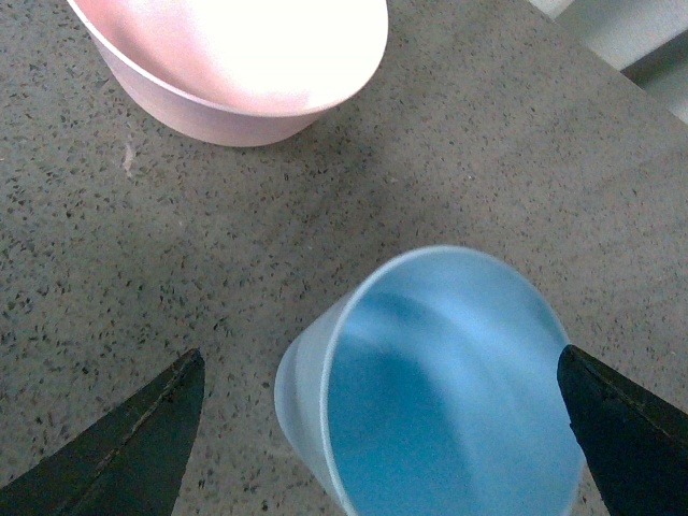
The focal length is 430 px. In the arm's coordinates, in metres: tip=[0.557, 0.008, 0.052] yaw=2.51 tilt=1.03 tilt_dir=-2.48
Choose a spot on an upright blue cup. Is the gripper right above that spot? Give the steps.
Upright blue cup: pixel (442, 409)
Where the gripper would land: (283, 398)
Error right in the image ~ 0.050 m
Error up in the image ~ -0.003 m
Image right, in the arm's axes = (cos(yaw), sin(yaw)) = (cos(2.51), sin(2.51)) = (-0.807, 0.590)
Image up, in the arm's axes = (-sin(yaw), cos(yaw)) = (-0.590, -0.807)
Move = error right * image right + error up * image up = 0.050 * (-0.807, 0.590) + (-0.003) * (-0.590, -0.807) = (-0.039, 0.032) m
Target = tip + move = (0.557, 0.008) + (-0.039, 0.032) = (0.518, 0.040) m
Length of the move = sqrt((-0.039)**2 + 0.032**2) = 0.050 m
Lined up (within 0.02 m)? 0.050 >= 0.02, so no
